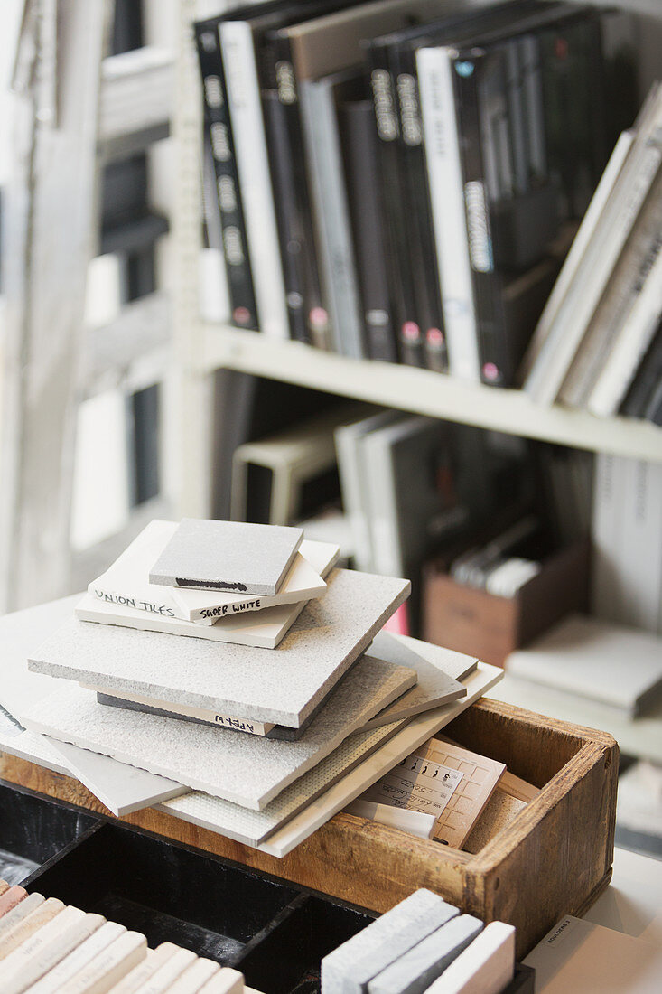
the wooden box near (502, 614)/the book on shelf near (605, 281) farther from lens = The wooden box
true length of the small grey tile square near (227, 556) = 9.7 centimeters
the book on shelf near (605, 281) actual length = 31.6 centimeters
the textured tile sample near (219, 745) long side = 24.7 centimeters
estimated width of the wooden box near (502, 614) = 13.1 centimeters
